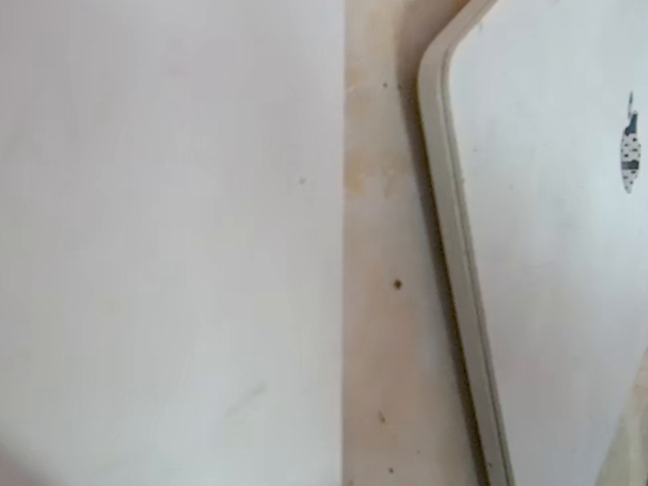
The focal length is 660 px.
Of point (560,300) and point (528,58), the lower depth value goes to point (528,58).
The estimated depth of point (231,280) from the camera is 0.108m.
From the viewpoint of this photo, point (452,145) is 0.196m away.
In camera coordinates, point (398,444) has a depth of 0.202m.
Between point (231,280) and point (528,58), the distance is 0.151m.
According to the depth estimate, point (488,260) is 0.216m from the camera.
